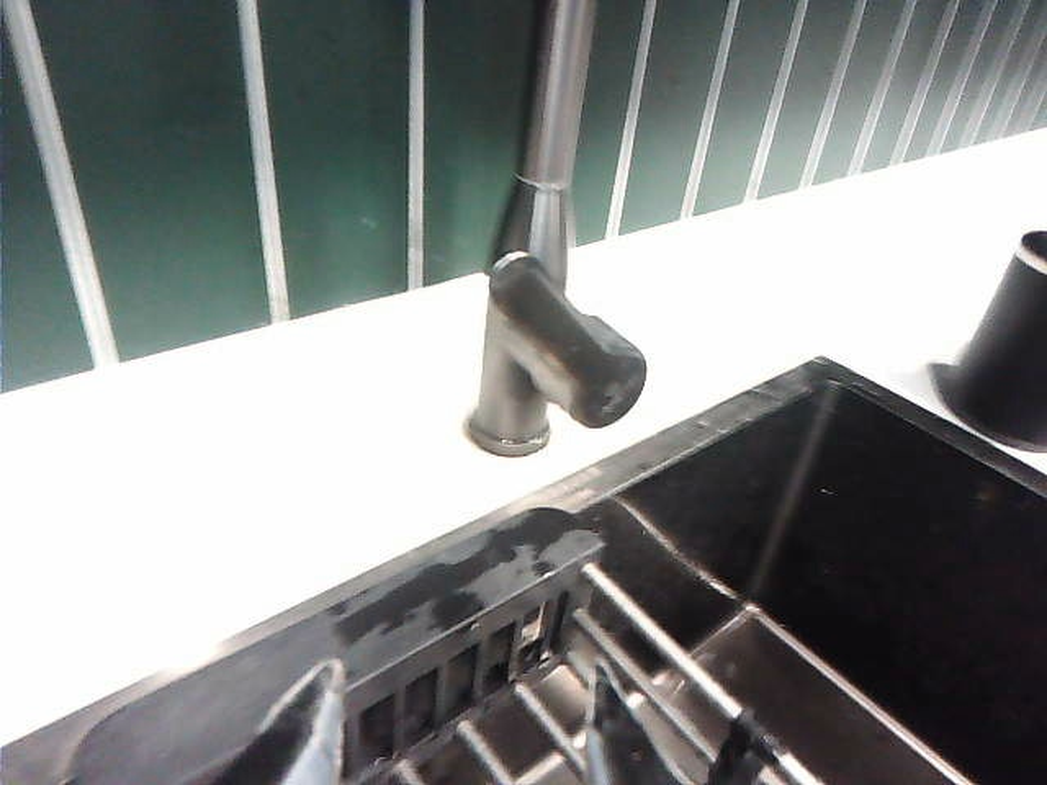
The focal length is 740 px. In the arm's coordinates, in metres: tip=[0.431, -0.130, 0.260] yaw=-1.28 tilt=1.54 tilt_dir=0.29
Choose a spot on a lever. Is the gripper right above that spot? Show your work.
Lever: at (565, 352)
Going straight down, the gripper lands: below the picture
Gap right in the picture: about 0.020 m
Gap up in the picture: about 0.199 m
Picture right, in the arm's axes = (cos(yaw), sin(yaw)) = (cos(-1.28), sin(-1.28)) = (0.287, -0.958)
Picture up, in the arm's axes = (-sin(yaw), cos(yaw)) = (0.958, 0.287)
Move = gap right * picture right + gap up * picture up = 0.020 * (0.287, -0.958) + 0.199 * (0.958, 0.287) = (0.196, 0.038) m
Goal = tip + move = (0.431, -0.130) + (0.196, 0.038) = (0.627, -0.092) m
Distance to move = sqrt(0.196^2 + 0.038^2) = 0.200 m
Lined up (within 0.02 m)? 0.200 >= 0.02, so no
